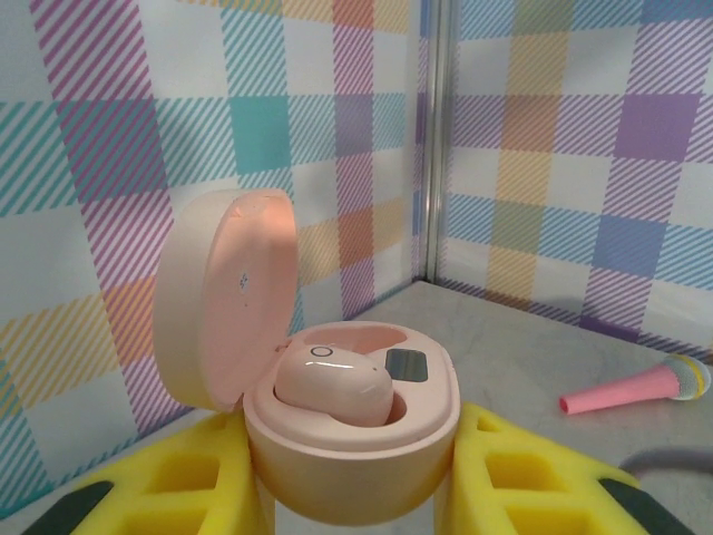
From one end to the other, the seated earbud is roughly 2.1 cm.
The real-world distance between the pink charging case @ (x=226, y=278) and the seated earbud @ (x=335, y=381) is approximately 2.8 cm.
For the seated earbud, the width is 1.2 cm.
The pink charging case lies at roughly 8.1 cm from the camera.
